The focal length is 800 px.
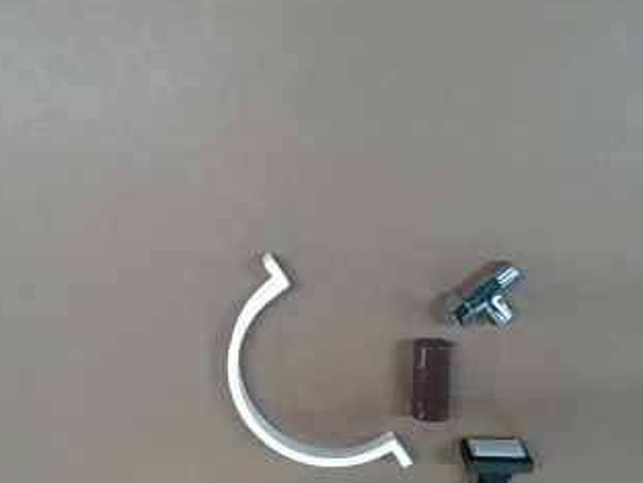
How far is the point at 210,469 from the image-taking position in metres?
0.644

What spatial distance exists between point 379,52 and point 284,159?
0.345 feet

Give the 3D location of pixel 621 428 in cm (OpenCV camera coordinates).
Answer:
(23.9, 15.1, 65.3)

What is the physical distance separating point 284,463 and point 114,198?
25.6 centimetres

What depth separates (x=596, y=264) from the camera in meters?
0.638

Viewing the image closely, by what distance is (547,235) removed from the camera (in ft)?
2.081

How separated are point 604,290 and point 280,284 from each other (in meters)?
0.252

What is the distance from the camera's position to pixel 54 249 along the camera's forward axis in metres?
0.620

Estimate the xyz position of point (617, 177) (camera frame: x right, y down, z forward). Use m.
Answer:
(0.221, -0.046, 0.632)

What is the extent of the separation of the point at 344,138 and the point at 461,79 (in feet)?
0.317

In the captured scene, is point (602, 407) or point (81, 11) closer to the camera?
point (81, 11)

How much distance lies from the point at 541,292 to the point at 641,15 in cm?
21.4

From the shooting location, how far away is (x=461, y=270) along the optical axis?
63.4 centimetres

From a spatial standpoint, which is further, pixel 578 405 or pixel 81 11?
pixel 578 405

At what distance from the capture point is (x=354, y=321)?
635 millimetres

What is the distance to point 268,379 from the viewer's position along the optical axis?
25.10 inches

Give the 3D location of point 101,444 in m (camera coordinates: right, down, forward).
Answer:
(-0.183, 0.169, 0.638)

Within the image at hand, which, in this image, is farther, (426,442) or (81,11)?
(426,442)

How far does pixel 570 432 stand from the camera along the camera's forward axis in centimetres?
65.2

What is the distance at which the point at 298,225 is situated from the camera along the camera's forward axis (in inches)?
24.64

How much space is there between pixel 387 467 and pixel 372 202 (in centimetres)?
21.6
